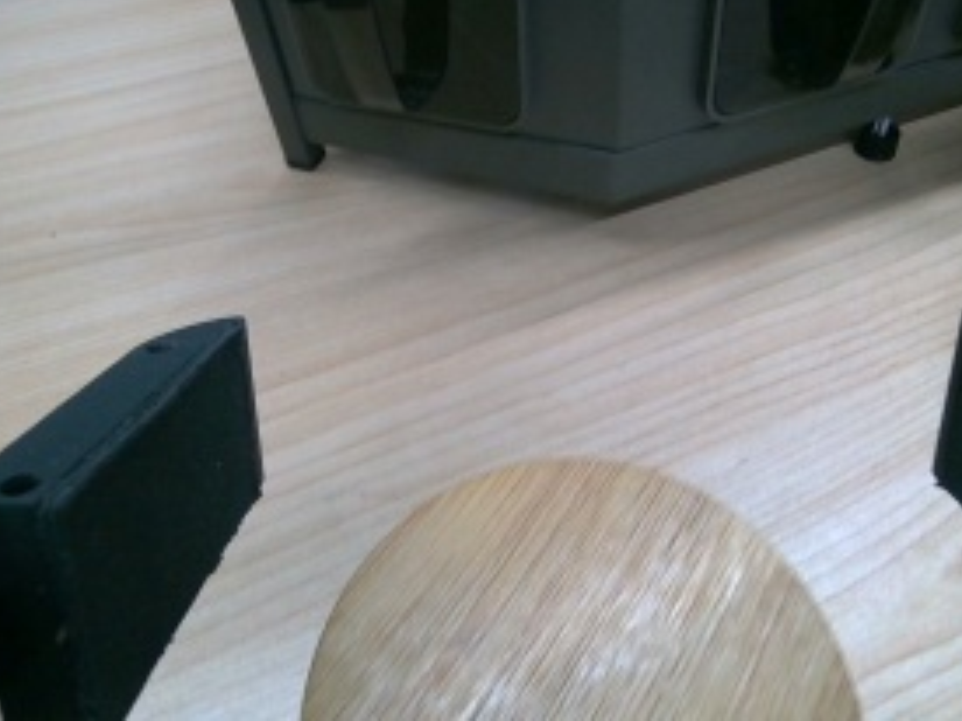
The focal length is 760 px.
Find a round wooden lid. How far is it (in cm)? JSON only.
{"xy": [582, 600], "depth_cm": 9.7}
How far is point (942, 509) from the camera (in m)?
0.199
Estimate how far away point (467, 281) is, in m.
0.262
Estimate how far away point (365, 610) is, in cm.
9.7
